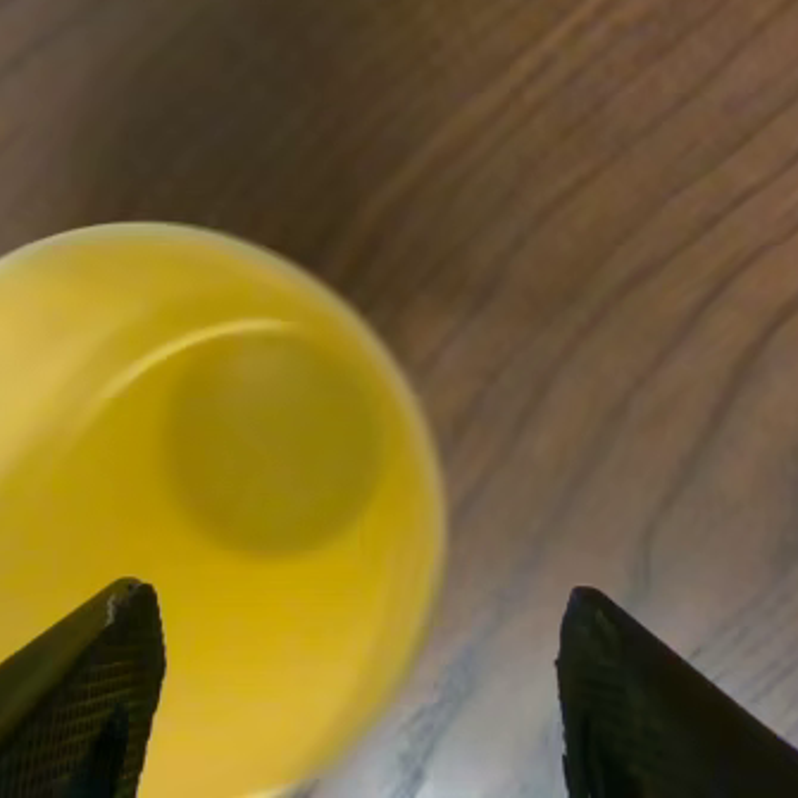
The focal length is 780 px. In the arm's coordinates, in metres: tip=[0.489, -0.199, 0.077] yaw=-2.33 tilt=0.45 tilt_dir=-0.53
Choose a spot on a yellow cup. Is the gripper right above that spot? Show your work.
Yellow cup: pixel (144, 415)
Where the gripper would land: (389, 527)
Offset right in the image ≈ -0.055 m
Offset up in the image ≈ 0.025 m
Image right, in the arm's axes = (cos(yaw), sin(yaw)) = (cos(-2.33), sin(-2.33)) = (-0.688, -0.725)
Image up, in the arm's axes = (-sin(yaw), cos(yaw)) = (0.725, -0.688)
Move = offset right × image right + offset up × image up = -0.055 × (-0.688, -0.725) + 0.025 × (0.725, -0.688) = (0.056, 0.023) m
New position = tip + move = (0.489, -0.199) + (0.056, 0.023) = (0.545, -0.176) m
Distance to move = √(0.056² + 0.023²) = 0.061 m
Lined up (within 0.02 m)? 0.061 ≥ 0.02, so no
